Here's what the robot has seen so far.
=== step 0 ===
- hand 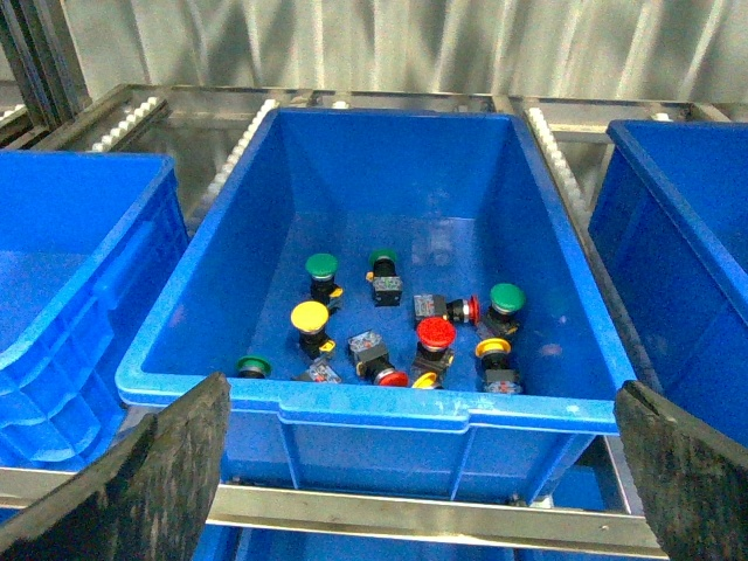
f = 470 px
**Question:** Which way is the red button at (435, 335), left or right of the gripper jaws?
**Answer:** Right, judging by the image.

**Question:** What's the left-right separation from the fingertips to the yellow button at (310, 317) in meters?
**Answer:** Looks like 0.078 m left.

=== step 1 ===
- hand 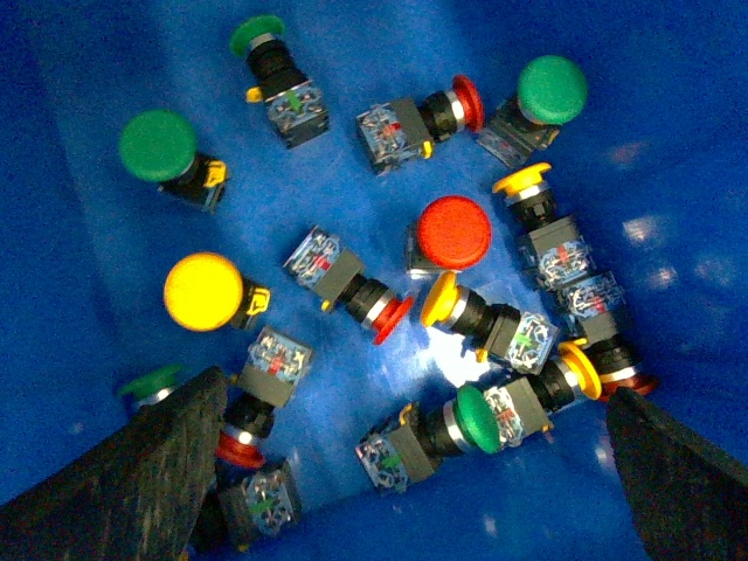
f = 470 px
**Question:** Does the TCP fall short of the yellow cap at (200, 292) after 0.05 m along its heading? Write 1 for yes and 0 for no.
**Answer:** 1

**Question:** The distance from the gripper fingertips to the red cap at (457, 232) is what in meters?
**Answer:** 0.148 m, roughly.

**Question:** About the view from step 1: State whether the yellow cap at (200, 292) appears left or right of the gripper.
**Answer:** Easy: left.

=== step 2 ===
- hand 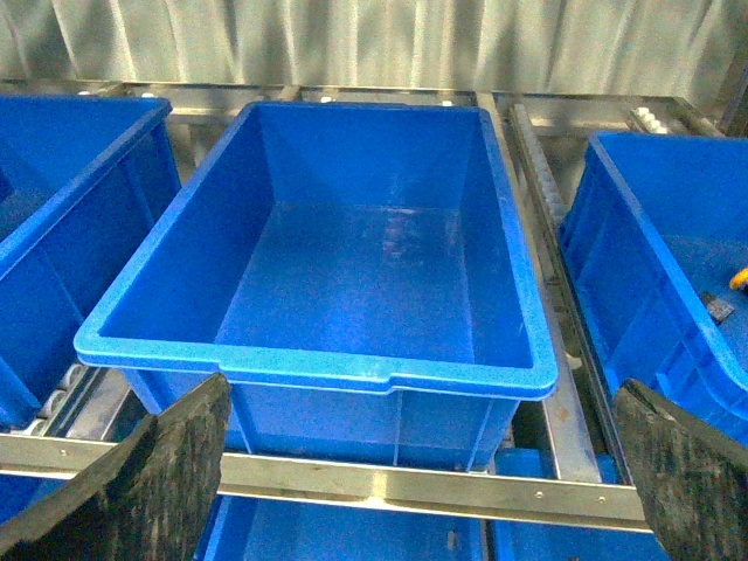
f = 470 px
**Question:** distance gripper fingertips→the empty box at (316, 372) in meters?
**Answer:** About 0.218 m from the empty box at (316, 372).

